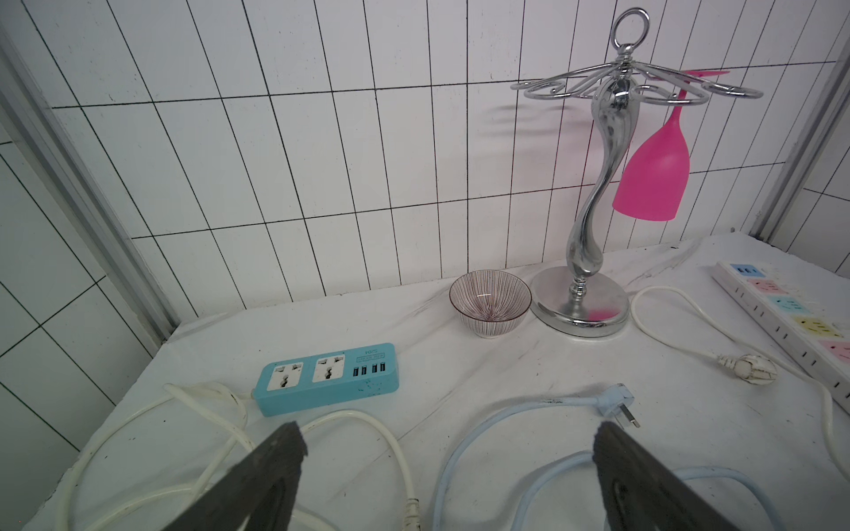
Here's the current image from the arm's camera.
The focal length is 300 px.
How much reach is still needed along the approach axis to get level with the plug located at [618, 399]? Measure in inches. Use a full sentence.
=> In the gripper's forward direction, the gap from the tips to the plug located at [618, 399] measures 6.6 in.
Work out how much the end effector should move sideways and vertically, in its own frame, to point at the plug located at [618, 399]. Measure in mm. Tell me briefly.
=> It's 194 mm to the right and 180 mm down.
